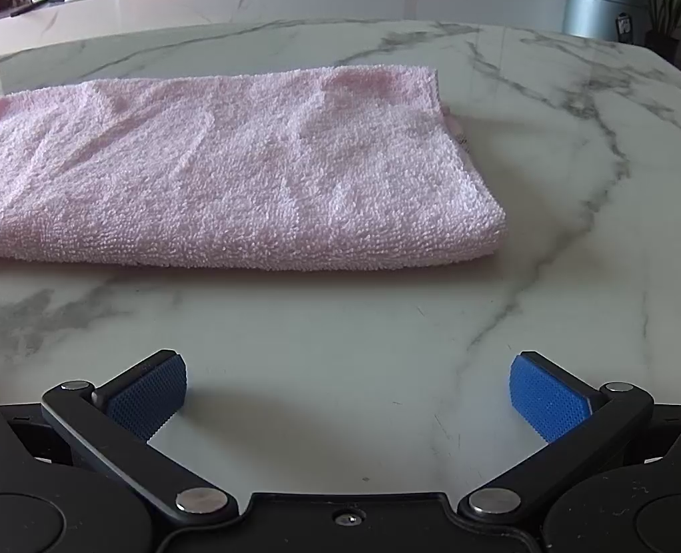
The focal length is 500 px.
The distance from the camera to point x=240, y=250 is 17.6 centimeters.
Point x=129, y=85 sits 27.0 centimeters from the camera.
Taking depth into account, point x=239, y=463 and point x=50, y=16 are 169.2 centimeters apart.
